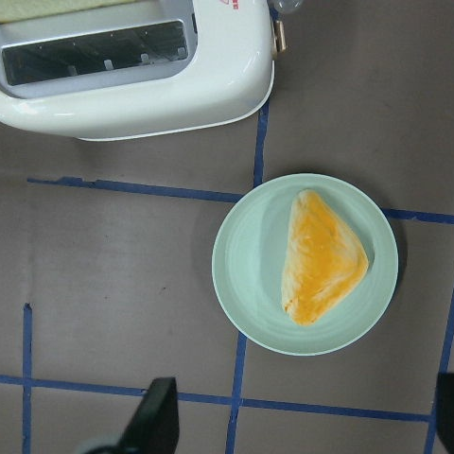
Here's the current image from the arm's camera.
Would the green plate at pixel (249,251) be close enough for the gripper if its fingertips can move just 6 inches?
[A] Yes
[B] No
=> B
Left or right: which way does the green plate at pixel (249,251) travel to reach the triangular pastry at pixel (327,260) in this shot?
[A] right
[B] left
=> A
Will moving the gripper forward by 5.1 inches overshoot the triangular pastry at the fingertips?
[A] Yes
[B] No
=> B
